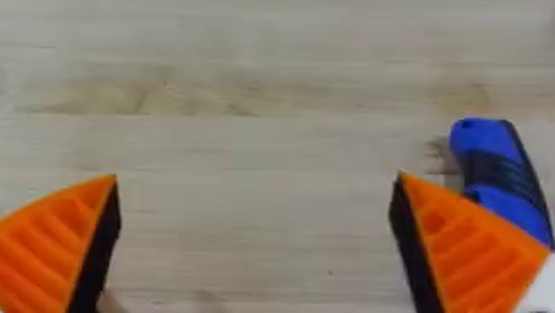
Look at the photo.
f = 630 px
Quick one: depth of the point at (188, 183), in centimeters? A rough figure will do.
43

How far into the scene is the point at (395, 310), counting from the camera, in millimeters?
394

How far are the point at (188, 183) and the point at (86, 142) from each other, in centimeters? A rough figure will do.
8

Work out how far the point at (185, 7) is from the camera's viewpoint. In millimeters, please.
508

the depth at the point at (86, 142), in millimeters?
442

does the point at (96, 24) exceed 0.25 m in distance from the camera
yes

